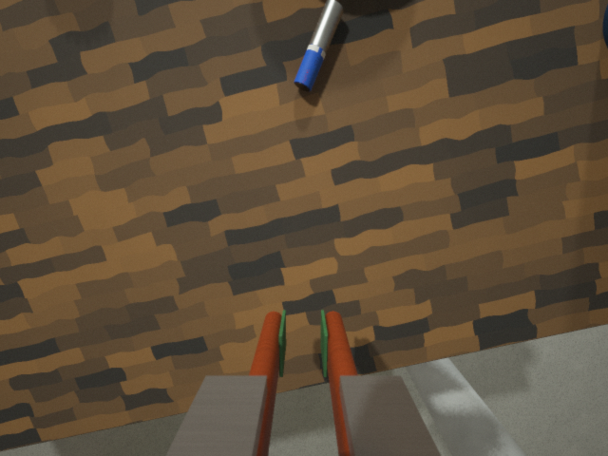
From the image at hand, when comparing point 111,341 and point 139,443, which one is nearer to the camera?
point 111,341

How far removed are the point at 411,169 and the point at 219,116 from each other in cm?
12.0

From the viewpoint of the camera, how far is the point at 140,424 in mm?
1116

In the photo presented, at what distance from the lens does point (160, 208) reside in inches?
6.63

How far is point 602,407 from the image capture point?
3.520ft

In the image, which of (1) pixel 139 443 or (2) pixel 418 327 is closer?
(2) pixel 418 327

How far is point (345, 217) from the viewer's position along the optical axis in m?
0.168

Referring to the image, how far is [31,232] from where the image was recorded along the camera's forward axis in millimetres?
172

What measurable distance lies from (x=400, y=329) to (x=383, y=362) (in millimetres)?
27

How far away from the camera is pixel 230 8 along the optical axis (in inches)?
5.85

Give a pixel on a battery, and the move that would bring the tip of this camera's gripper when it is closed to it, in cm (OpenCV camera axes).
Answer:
[318, 45], offset (0.8, -14.9, 0.5)

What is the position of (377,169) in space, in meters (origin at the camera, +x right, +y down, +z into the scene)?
(0.045, -0.036, 0.162)

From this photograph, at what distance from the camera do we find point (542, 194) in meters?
0.164

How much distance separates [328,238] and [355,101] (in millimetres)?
84

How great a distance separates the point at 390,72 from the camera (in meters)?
0.153

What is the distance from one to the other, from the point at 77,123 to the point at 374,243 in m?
0.196

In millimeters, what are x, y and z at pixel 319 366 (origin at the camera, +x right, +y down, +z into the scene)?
(11, 96, 186)
